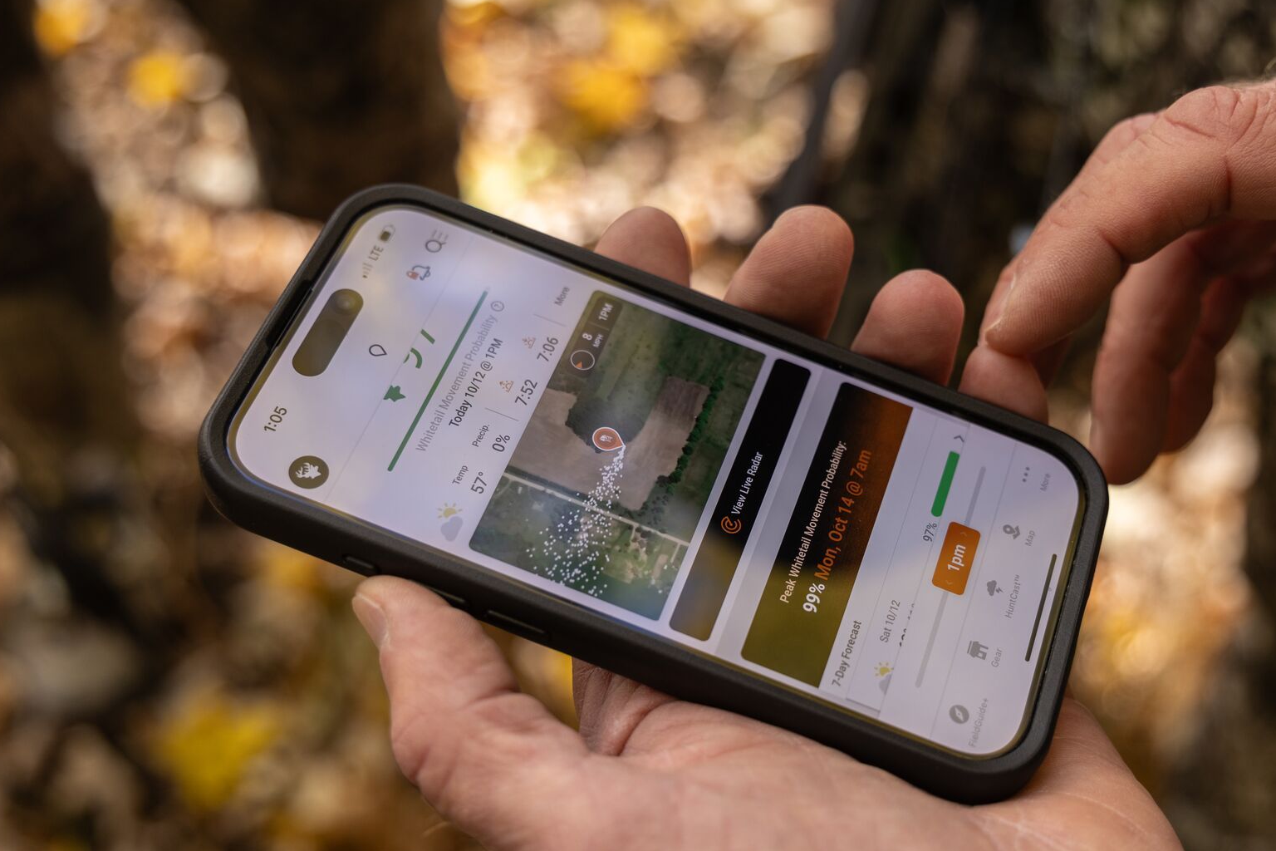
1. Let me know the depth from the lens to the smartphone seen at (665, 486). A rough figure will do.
9 inches
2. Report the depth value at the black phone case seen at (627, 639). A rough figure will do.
8 inches
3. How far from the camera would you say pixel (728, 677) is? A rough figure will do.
8 inches
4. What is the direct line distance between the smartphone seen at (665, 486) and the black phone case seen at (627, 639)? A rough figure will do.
1 inch
